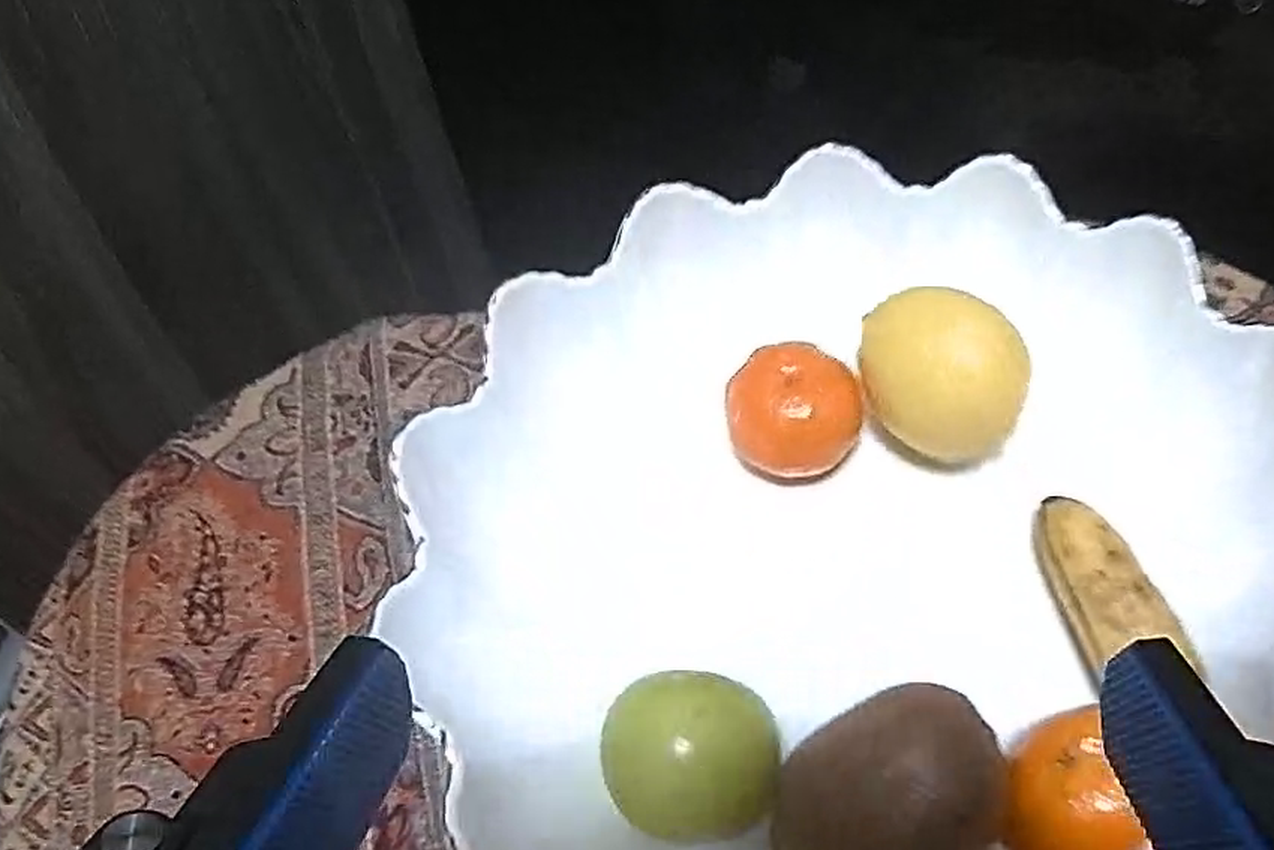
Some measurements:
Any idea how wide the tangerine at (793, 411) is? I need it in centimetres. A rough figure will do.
Around 5 cm across.

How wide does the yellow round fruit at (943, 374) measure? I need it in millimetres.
I'd estimate 57 mm.

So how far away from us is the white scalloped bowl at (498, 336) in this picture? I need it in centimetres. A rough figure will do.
The white scalloped bowl at (498, 336) sits about 29 cm away.

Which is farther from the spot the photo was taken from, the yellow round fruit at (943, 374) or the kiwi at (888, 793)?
The yellow round fruit, I'd say.

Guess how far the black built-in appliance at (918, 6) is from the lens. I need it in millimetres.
It's 400 mm away.

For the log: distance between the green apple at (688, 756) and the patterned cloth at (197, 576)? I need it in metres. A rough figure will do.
Just about 0.23 m.

